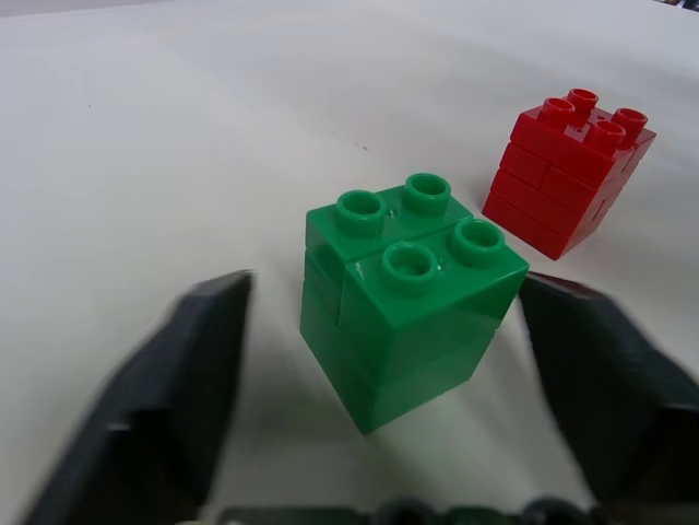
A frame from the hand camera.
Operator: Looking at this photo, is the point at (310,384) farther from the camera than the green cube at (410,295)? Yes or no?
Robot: yes
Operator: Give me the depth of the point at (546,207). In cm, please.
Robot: Looks like 13.7 cm.
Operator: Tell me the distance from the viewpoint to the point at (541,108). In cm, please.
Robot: About 13.5 cm from the camera.
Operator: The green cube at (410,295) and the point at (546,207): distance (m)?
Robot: I'd say 0.085 m.
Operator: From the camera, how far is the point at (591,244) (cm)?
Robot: It's 15.3 cm away.
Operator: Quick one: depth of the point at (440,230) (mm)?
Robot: About 89 mm.
